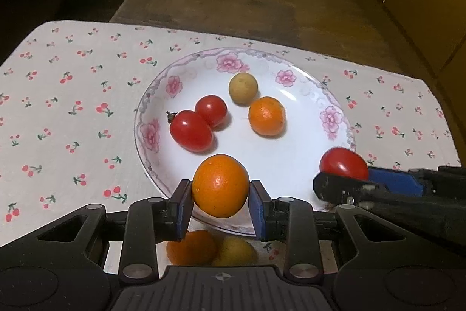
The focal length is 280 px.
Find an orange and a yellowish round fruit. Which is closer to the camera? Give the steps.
Orange: at (221, 185), depth ~ 14.0 cm
Yellowish round fruit: at (243, 87), depth ~ 26.0 cm
Depths: 14.0 < 26.0
Closer: orange
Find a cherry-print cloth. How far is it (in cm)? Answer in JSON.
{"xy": [45, 109], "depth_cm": 24.3}
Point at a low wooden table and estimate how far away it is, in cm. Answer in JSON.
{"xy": [208, 3], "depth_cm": 41.7}
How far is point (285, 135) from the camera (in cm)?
26.2
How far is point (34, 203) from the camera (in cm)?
18.8
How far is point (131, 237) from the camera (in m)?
0.077
